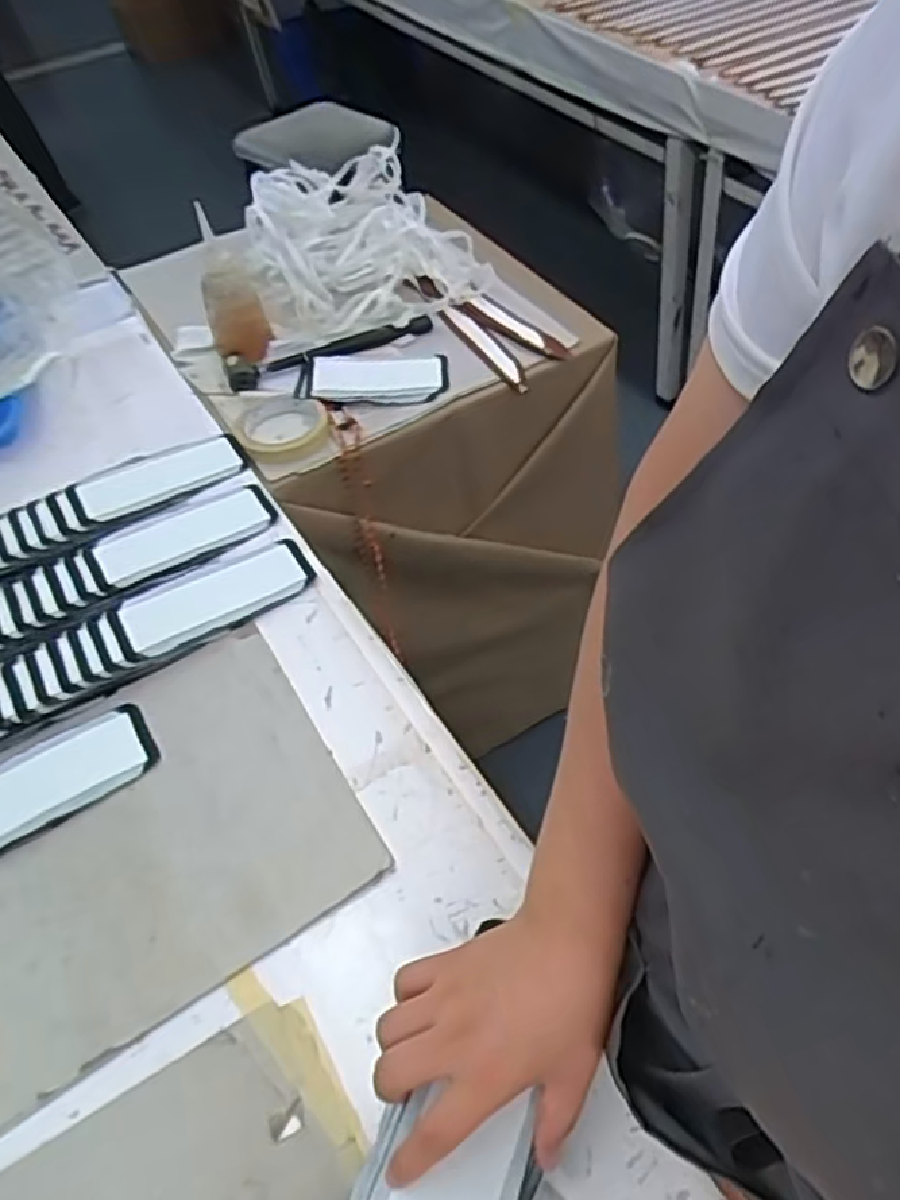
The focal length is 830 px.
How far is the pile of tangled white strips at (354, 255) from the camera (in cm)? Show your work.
Edge pixels: (258, 286), (469, 236)
Physical size ≈ 27.0 cm
Size in the image = √((469 - 258)² + (286 - 236)²) = 217 px
Depth = focal length · physical size / size in the image = 830 · 27.0 / 217 = 103.3 cm
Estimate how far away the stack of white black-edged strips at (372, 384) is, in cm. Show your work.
Edge pixels: (299, 381), (448, 380)
Physical size ≈ 16.9 cm
Size in the image = √((448 - 299)² + (381 - 380)²) = 149 px
Depth = focal length · physical size / size in the image = 830 · 16.9 / 149 = 94.1 cm
